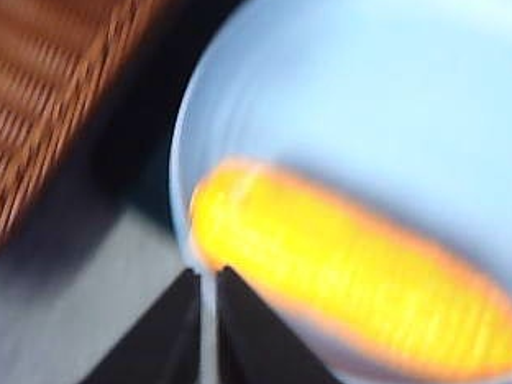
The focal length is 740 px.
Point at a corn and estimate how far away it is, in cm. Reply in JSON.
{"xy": [320, 256], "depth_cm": 28.1}
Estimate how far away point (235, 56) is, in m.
0.356
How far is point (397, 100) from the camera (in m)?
0.341
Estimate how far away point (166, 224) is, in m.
0.351
